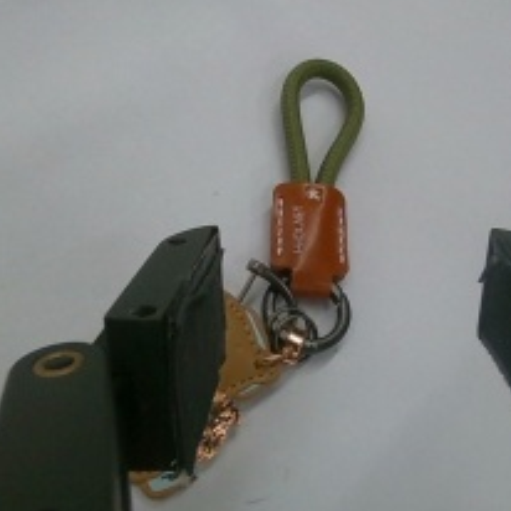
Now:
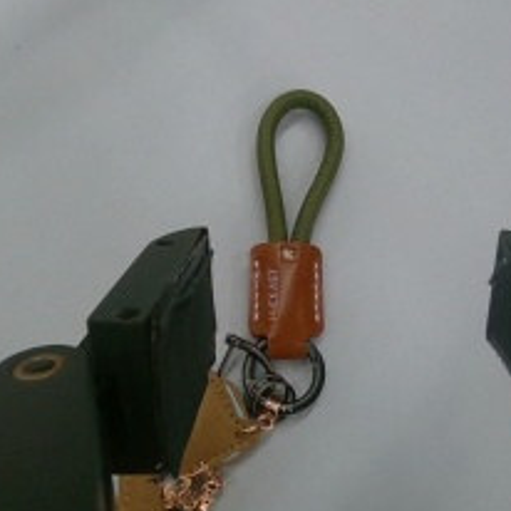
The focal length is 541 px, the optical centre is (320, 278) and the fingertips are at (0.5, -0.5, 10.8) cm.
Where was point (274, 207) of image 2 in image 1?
[298, 152]
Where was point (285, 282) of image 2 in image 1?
[310, 219]
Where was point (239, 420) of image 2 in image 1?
[260, 350]
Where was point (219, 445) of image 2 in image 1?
[237, 375]
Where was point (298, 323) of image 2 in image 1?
[323, 261]
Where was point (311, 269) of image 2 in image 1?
[335, 214]
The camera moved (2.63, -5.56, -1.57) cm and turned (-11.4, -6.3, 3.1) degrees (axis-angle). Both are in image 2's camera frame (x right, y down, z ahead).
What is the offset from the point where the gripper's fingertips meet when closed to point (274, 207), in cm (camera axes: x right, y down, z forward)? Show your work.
Match in image 1: (298, 152)
Lens distortion: small
With the camera's turn undone = (298, 152) rotated by (11.4, 6.3, -3.1) degrees = (348, 31)
Parallax in y = 31 − 207 = -176 px
Pixels from centre = 31 − 278 = -247 px
Depth = (focal length × move down − pixels from centre × move ahead) / parallax = (541 × (-5.56) − (-247) × (-1.57)) / (-176) = (-3007.96 − 387.79) / (-176) = -3395.75 / (-176) = 19.3 cm
Right of the camera = (x − centre x) × depth / focal length = (274 − 320) × 19.3 / 541 = -1.6 cm
Down from the camera = (y − centre y) × depth / focal length = (207 − 278) × 19.3 / 541 = -2.5 cm
From the fingertips = (right, down, depth) − fingertips = (-1.6, -2.5, 19.3) − (0.5, -0.5, 10.8) = (-2.1, -2.0, 8.5) cm
Between the fingers? no
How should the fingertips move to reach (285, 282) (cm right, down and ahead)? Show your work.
Match in image 1: (310, 219)
Lens distortion: small
With the camera's turn undone = (310, 219) rotated by (11.4, 6.3, -3.1) degrees = (364, 105)
Parallax in y = 105 − 282 = -177 px
Pixels from centre = 105 − 278 = -173 px
Depth = (focal length × move down − pixels from centre × move ahead) / parallax = (541 × (-5.56) − (-173) × (-1.57)) / (-177) = (-3007.96 − 271.61) / (-177) = -3279.57 / (-177) = 18.5 cm
Right of the camera = (x − centre x) × depth / focal length = (285 − 320) × 18.5 / 541 = -1.2 cm
Down from the camera = (y − centre y) × depth / focal length = (282 − 278) × 18.5 / 541 = 0.1 cm
From the fingertips = (right, down, depth) − fingertips = (-1.2, 0.1, 18.5) − (0.5, -0.5, 10.8) = (-1.7, 0.6, 7.7) cm
Between the fingers? no
